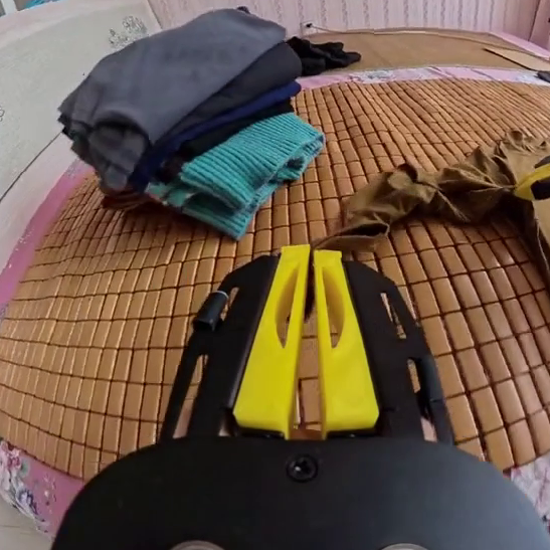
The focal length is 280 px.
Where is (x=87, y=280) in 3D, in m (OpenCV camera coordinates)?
(-0.316, 0.015, 0.425)

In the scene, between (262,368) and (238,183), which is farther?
(238,183)

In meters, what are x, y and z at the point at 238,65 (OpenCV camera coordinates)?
(-0.057, -0.274, 0.312)

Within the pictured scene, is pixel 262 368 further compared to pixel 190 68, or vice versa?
pixel 190 68

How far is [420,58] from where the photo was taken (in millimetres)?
774

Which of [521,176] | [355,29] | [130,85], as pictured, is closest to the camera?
[130,85]

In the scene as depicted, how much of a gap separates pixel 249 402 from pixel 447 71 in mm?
1087

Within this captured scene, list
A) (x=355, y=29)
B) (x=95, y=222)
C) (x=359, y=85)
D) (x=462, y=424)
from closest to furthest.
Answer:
1. (x=462, y=424)
2. (x=95, y=222)
3. (x=359, y=85)
4. (x=355, y=29)

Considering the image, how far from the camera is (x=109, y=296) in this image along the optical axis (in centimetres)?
39.4

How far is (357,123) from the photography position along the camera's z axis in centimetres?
52.1

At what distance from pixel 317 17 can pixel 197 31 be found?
60.82 inches

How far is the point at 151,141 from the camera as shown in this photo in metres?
0.267

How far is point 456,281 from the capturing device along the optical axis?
10.99 inches

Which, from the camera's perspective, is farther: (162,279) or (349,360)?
(162,279)

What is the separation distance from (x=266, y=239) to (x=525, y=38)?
8.232ft

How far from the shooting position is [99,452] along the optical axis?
262 millimetres

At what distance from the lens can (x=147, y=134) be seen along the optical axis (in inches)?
10.15

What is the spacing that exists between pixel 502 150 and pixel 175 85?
558 mm

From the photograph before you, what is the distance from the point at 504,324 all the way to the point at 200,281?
1.205 feet

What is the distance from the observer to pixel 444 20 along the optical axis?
1.126 metres

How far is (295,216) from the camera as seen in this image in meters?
0.401

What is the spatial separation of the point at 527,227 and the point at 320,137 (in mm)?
361

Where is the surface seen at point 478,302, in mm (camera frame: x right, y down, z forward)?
(220, 35, 259)
